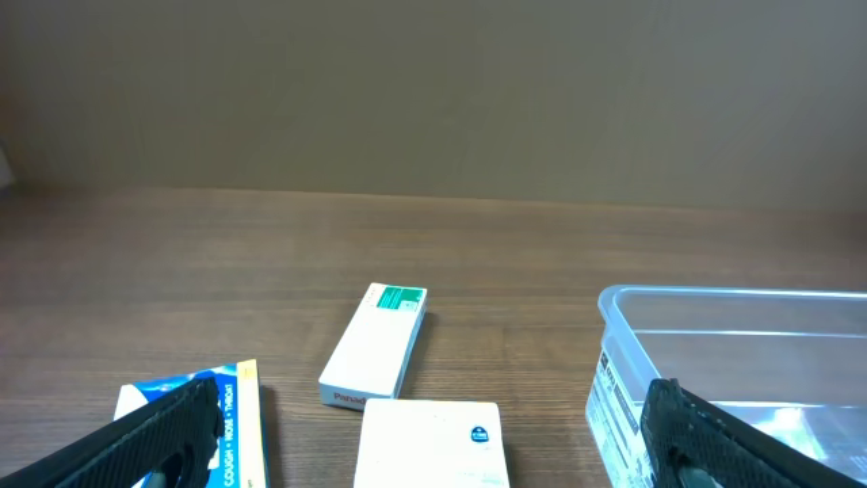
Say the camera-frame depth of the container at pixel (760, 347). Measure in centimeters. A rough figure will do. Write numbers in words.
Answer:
thirty centimetres
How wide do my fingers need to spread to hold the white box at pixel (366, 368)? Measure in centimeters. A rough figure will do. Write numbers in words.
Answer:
five centimetres
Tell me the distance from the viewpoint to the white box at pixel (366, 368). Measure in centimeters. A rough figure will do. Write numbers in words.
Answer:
thirty centimetres
